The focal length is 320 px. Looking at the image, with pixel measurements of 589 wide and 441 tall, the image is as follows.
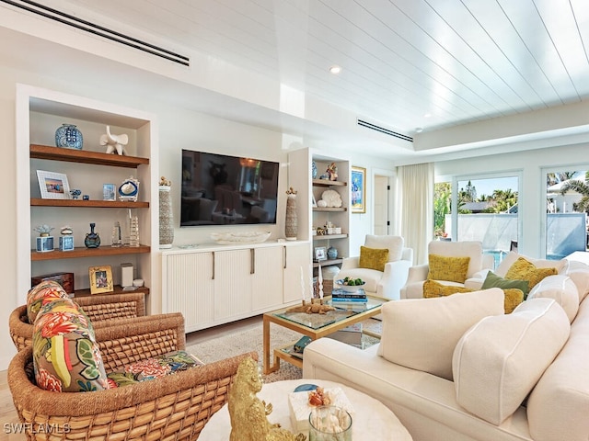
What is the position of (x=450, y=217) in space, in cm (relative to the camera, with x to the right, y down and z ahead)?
(291, -6, 602)

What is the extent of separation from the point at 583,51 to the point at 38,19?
4235 mm

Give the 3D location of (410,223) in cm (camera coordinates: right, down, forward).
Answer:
(227, 6, 630)

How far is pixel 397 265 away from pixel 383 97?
6.65ft

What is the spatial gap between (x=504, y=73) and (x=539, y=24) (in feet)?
2.85

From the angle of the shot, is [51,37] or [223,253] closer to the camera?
[51,37]

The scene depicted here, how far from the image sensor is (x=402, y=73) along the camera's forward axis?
316cm

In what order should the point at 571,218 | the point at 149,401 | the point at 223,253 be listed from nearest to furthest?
the point at 149,401 < the point at 223,253 < the point at 571,218

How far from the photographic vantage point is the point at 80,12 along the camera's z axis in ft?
7.23

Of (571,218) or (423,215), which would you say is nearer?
(571,218)

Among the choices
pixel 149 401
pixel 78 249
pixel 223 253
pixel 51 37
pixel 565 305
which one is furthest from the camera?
pixel 223 253

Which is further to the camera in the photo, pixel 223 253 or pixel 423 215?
pixel 423 215

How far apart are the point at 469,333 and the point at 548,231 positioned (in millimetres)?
5163

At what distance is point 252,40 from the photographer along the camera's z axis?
2.60 m

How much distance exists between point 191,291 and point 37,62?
2.19 m

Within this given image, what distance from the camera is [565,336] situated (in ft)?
3.57

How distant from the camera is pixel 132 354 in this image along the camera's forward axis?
5.44 feet

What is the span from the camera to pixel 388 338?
124cm

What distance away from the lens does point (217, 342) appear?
9.78ft

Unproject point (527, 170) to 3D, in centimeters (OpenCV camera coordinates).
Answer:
(363, -78, 504)

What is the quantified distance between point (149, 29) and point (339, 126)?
2.41 metres

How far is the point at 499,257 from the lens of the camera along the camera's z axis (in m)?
5.53

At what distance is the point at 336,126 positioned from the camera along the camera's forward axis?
13.6 ft
